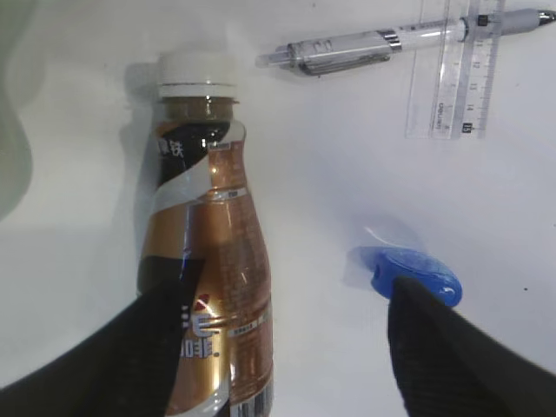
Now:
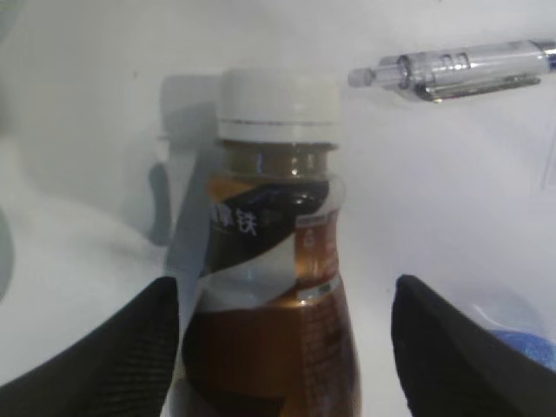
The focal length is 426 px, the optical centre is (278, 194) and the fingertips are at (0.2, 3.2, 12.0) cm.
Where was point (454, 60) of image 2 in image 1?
[322, 45]
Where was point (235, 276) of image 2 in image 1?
[172, 186]
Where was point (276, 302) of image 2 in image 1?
[197, 200]
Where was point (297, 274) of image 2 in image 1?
[211, 182]
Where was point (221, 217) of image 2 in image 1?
[162, 148]
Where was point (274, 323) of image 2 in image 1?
[197, 213]
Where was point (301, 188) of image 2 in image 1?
[213, 126]
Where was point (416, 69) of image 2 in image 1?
[297, 53]
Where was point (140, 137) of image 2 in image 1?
[112, 106]
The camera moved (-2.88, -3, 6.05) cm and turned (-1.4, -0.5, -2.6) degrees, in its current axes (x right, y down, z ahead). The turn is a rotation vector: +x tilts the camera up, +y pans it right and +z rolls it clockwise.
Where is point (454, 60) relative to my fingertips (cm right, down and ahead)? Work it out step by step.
In image 1: (322, 45)
Lens distortion: small
Corrected for the turn = (322, 45) rotated by (1.4, 0.5, 2.6) degrees = (333, 35)
Disparity in x = 333 - 454 = -121 px
Pixels from centre = 333 - 278 = 55 px
Depth = (focal length * move right - pixels from centre * move ahead) / disparity = (426 * (-2.88) - 55 * 6.05) / (-121) = (-1226.88 - 332.75) / (-121) = -1559.63 / (-121) = 12.9 cm
Right of the camera = (x - centre x) * depth / focal length = (454 - 278) * 12.9 / 426 = 5.3 cm
Down from the camera = (y - centre y) * depth / focal length = (60 - 194) * 12.9 / 426 = -4.1 cm
Offset = (right, down, depth) - fingertips = (5.3, -4.1, 12.9) - (0.2, 3.2, 12.0) = (5.1, -7.3, 0.9) cm
Between the fingers? no
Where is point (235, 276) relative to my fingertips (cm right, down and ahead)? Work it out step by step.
In image 1: (172, 186)
Lens distortion: small
Corrected for the turn = (172, 186) rotated by (1.4, 0.5, 2.6) degrees = (177, 171)
Disparity in y = 171 - 276 = -105 px
Pixels from centre = 171 - 194 = -23 px
Depth = (focal length * move down - pixels from centre * move ahead) / disparity = (426 * (-3) - (-23) * 6.05) / (-105) = (-1278 - (-139.15)) / (-105) = -1138.85 / (-105) = 10.8 cm
Right of the camera = (x - centre x) * depth / focal length = (235 - 278) * 10.8 / 426 = -1.1 cm
Down from the camera = (y - centre y) * depth / focal length = (276 - 194) * 10.8 / 426 = 2.1 cm
Offset = (right, down, depth) - fingertips = (-1.1, 2.1, 10.8) - (0.2, 3.2, 12.0) = (-1.3, -1.1, -1.2) cm
Between the fingers? maybe
